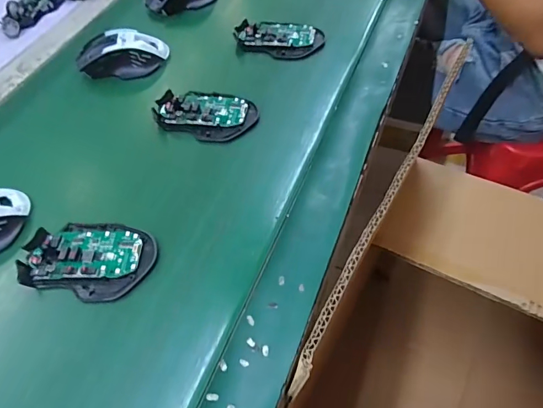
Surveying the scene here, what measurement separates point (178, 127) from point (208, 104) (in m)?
0.043

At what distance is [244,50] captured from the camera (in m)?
0.531

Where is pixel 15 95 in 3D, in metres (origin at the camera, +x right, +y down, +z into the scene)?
(-0.323, -0.136, 0.503)

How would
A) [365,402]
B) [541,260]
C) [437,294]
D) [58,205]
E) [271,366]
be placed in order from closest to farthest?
[271,366], [541,260], [58,205], [365,402], [437,294]

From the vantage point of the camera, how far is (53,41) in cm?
57.1

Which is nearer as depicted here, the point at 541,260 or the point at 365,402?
the point at 541,260

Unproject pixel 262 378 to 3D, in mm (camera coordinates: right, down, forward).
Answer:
(-6, 126, 294)

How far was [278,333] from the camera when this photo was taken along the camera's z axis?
1.023 feet

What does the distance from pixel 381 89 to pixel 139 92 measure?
0.302 metres

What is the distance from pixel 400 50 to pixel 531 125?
1.249ft

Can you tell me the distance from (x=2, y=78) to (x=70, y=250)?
32.4cm

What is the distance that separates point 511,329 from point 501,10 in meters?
0.462

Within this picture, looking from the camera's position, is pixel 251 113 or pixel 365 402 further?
pixel 365 402

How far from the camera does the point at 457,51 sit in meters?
0.761

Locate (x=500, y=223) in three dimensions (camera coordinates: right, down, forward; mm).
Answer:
(256, 22, 460)

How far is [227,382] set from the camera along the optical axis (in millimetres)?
291

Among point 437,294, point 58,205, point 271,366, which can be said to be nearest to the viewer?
point 271,366

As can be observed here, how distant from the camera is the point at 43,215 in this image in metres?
0.490

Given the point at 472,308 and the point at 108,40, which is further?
the point at 472,308

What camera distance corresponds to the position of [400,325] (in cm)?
61.2

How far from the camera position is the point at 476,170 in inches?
33.64

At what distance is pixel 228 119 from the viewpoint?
444 mm

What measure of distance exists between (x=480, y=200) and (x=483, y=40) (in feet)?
1.383
